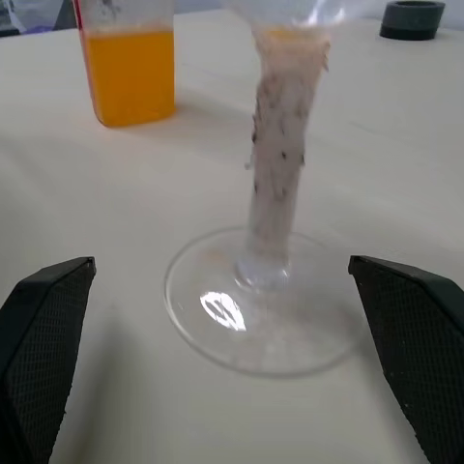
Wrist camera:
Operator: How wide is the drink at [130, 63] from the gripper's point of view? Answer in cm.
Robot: 6 cm
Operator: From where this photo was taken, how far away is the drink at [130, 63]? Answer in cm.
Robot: 25 cm
